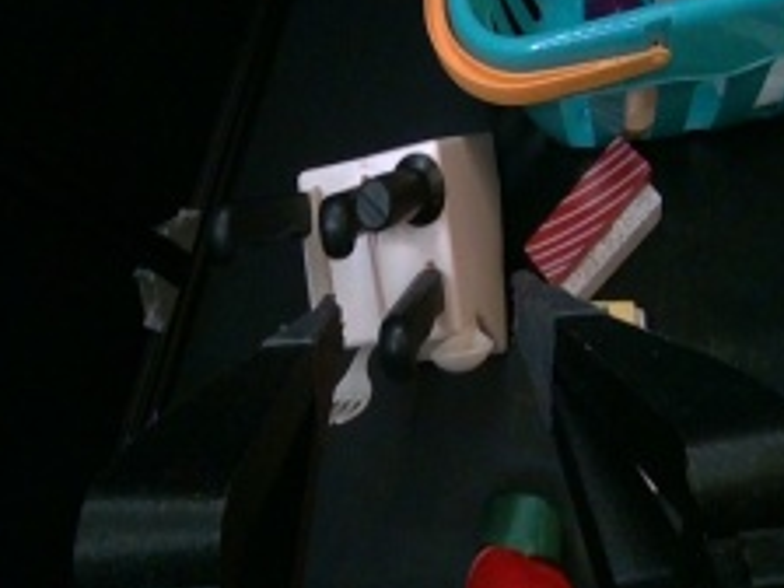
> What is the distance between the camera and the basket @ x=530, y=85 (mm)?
244 mm
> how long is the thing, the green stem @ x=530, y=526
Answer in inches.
1.4 in
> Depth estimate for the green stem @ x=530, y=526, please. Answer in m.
0.266 m
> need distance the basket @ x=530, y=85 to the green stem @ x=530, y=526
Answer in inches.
6.3 in
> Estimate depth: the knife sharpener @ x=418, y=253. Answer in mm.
245 mm
